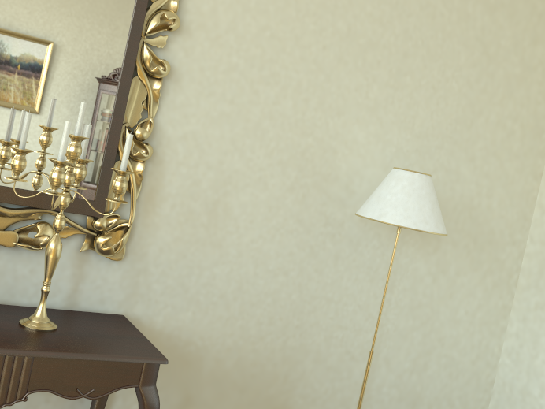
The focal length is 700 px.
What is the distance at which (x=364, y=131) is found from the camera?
3.17 meters

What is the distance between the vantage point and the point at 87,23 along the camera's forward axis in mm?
2433

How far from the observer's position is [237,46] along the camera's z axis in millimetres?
2792

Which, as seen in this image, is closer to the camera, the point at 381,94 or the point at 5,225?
the point at 5,225

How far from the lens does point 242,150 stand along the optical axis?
2.88 metres

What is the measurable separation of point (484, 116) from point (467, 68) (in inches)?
10.5

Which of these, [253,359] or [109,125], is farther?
[253,359]

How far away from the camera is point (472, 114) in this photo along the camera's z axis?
11.4ft

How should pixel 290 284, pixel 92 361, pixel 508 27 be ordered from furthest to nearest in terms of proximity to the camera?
1. pixel 508 27
2. pixel 290 284
3. pixel 92 361

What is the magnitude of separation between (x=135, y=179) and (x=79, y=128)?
446 mm

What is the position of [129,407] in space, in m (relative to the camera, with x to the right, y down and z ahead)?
(-0.58, 0.82, 2.82)

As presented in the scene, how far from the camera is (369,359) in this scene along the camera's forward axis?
2.98 metres

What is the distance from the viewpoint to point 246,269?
2981mm

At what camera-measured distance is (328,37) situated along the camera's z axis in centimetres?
300

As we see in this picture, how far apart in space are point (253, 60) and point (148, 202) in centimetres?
72

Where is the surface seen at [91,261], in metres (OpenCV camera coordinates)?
(-0.69, 0.22, 2.64)

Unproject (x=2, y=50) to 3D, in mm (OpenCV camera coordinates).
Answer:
(-919, -526, 2306)

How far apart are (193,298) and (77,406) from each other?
61 centimetres

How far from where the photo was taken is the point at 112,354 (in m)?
2.19

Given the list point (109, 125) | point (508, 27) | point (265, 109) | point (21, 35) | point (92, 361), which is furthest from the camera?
point (508, 27)

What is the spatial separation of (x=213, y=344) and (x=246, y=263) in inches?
14.4

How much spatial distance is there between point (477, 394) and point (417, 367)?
0.47 metres

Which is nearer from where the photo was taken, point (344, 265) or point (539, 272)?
point (344, 265)
